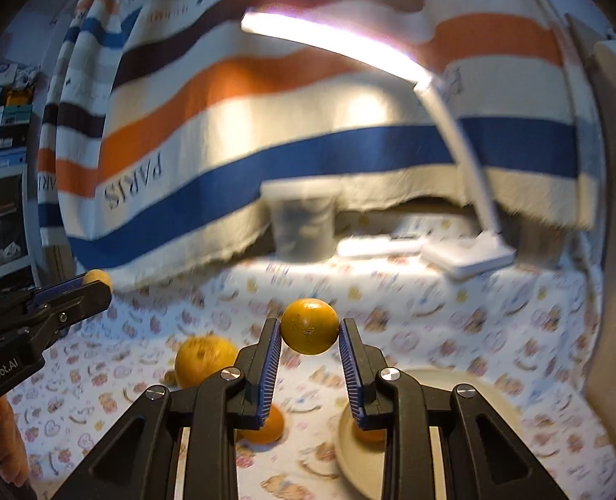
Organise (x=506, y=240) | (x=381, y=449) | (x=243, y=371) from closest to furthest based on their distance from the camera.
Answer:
(x=243, y=371), (x=381, y=449), (x=506, y=240)

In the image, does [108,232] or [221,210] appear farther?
[108,232]

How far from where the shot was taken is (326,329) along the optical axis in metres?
0.109

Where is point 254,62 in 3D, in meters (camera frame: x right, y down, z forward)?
(-0.074, -0.260, 0.276)

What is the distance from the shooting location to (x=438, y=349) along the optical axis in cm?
27.9

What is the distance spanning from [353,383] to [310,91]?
13.89 inches

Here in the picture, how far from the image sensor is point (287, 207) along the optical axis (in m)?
0.302

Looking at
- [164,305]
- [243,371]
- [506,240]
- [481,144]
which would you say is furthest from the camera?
[164,305]

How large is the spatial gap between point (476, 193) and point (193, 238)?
361 mm

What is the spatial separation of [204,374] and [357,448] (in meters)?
0.171

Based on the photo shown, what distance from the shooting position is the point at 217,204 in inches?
11.45

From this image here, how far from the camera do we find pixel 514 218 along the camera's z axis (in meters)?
0.275

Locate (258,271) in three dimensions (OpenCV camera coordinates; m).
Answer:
(-0.063, 0.027, 0.322)

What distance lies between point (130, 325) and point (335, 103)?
524 millimetres

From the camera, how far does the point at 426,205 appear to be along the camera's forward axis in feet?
1.185

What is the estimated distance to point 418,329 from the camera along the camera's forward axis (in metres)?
0.282

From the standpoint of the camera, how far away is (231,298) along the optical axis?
33.9cm

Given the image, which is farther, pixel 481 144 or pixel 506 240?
pixel 506 240

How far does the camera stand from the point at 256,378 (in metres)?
0.076

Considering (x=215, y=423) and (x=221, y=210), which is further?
(x=221, y=210)

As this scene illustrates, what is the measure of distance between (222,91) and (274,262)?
0.234 m

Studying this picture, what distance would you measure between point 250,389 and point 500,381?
352 mm

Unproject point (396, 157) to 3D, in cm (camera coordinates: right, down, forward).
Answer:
(11.6, -12.3, 30.7)
